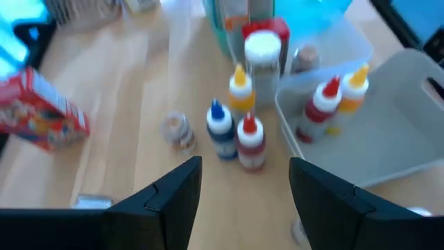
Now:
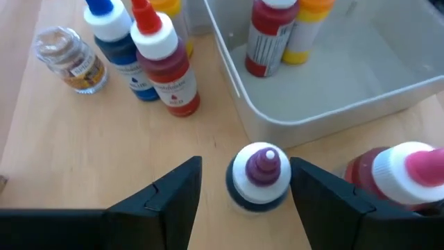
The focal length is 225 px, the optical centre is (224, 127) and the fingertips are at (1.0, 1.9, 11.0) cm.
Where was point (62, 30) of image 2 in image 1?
[177, 115]
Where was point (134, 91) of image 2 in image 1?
[220, 155]
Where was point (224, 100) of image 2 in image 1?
[282, 162]
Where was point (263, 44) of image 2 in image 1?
[312, 127]
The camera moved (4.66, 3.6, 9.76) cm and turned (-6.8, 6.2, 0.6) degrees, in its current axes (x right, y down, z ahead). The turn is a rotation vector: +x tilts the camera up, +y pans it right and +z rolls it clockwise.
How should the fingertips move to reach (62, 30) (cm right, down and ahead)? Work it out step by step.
Match in image 1: (177, 115)
Lens distortion: small
Corrected for the turn = (177, 115) rotated by (6.8, -6.2, -0.6) degrees = (150, 88)
Disparity in x = 150 - 62 = 88 px
Pixels from centre = 150 - 224 = -74 px
Depth = (focal length × move right - pixels from centre × move ahead) / disparity = (225 × 4.66 - (-74) × 9.76) / 88 = (1048.5 - (-722.24)) / 88 = 1770.74 / 88 = 20.1 cm
Right of the camera ≈ -14.7 cm
Down from the camera ≈ -8.8 cm
From the fingertips = (right, down, depth) - fingertips = (-14.7, -8.8, 20.1) - (1.0, 1.9, 11.0) = (-15.7, -10.7, 9.1) cm
Between the fingers? no
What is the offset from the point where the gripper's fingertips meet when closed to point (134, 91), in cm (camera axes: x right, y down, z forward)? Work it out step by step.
Match in image 1: (220, 155)
Lens distortion: small
Corrected for the turn = (220, 155) rotated by (6.8, -6.2, -0.6) degrees = (196, 128)
Disparity in x = 196 - 134 = 62 px
Pixels from centre = 196 - 224 = -28 px
Depth = (focal length × move right - pixels from centre × move ahead) / disparity = (225 × 4.66 - (-28) × 9.76) / 62 = (1048.5 - (-273.28)) / 62 = 1321.78 / 62 = 21.3 cm
Right of the camera = (x - centre x) × depth / focal length = (134 - 224) × 21.3 / 225 = -8.5 cm
Down from the camera = (y - centre y) × depth / focal length = (91 - 127) × 21.3 / 225 = -3.4 cm
From the fingertips = (right, down, depth) - fingertips = (-8.5, -3.4, 21.3) - (1.0, 1.9, 11.0) = (-9.5, -5.3, 10.3) cm
Between the fingers? no
